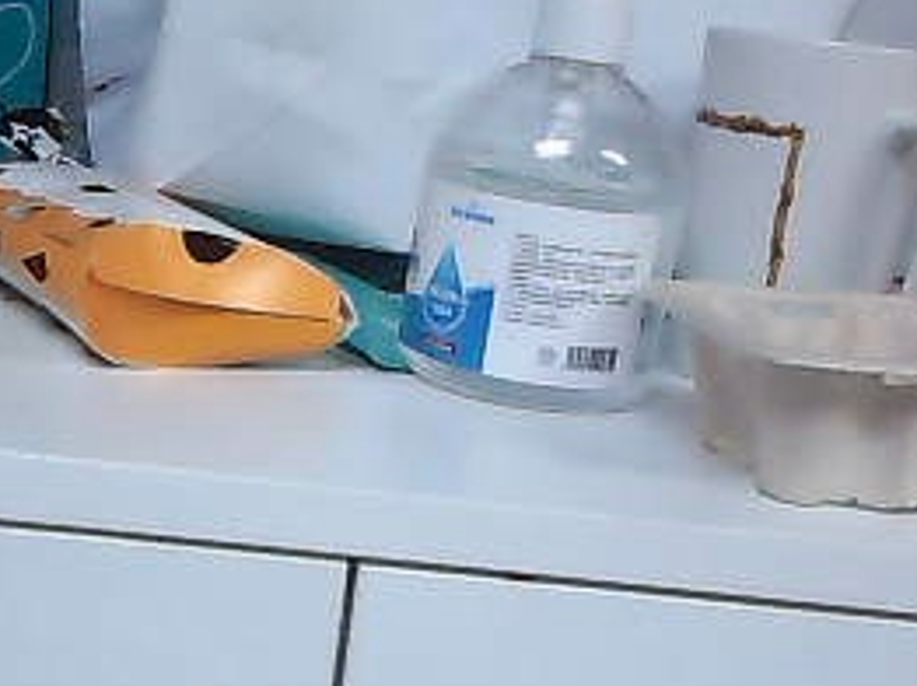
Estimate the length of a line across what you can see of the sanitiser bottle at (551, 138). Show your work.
Actual size ≈ 7.3 cm
Edges: (451, 120), (678, 161)
Size in pixels = √((678 - 451)² + (161 - 120)²) = 231 px
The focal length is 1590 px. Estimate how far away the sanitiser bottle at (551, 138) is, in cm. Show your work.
Distance from the camera = focal length · actual size / size in pixels = 1590 · 7.3 / 231 = 50.2 cm
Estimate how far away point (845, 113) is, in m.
0.533
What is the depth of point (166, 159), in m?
0.617
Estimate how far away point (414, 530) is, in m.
0.411
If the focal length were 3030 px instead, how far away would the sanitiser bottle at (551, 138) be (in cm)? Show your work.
Distance from the camera = focal length · actual size / size in pixels = 3030 · 7.3 / 231 = 95.8 cm
